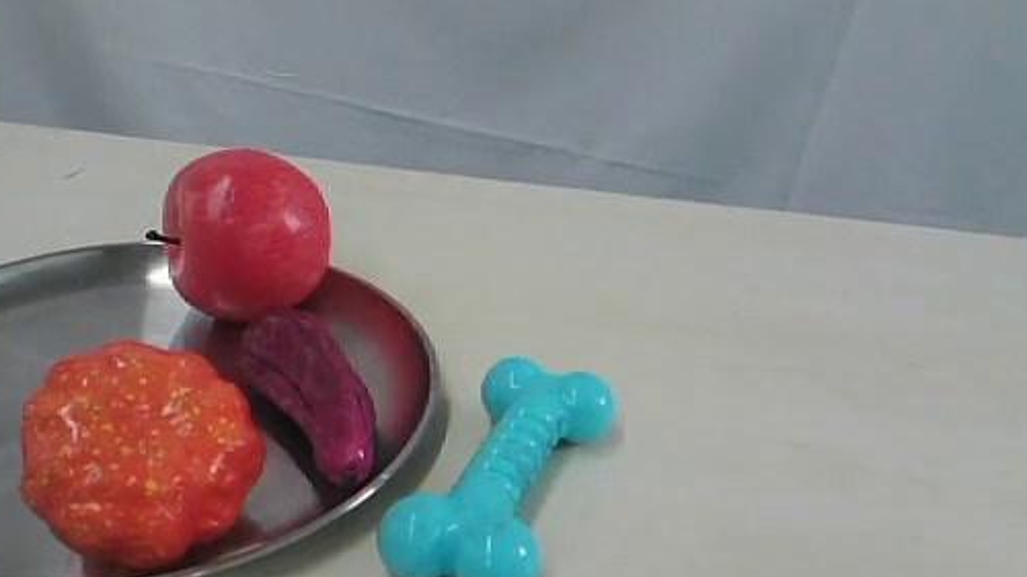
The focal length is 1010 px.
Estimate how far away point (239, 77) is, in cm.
102.3
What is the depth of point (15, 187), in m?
0.619
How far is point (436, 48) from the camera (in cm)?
99.3
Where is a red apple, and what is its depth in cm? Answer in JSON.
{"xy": [247, 233], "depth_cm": 46.1}
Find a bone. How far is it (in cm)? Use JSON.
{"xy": [463, 534], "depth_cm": 35.4}
